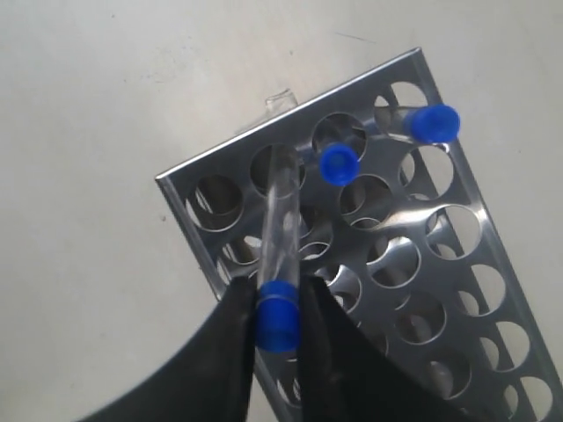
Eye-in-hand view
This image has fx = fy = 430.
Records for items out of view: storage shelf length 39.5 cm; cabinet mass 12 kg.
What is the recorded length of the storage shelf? 39.5 cm
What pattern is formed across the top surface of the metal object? Rows of round holes
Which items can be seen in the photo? A metal rack, blue-capped tubes and dark gripper fingers
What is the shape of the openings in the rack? Circular
From where the camera sits, does the surface at 562,317 lie nearer than the long silvery metal rack seen at 242,152? Answer yes or no. No
What's the spatial distance between the surface at 208,61 and the long silvery metal rack seen at 242,152? A rough figure will do. Roughly 4 inches
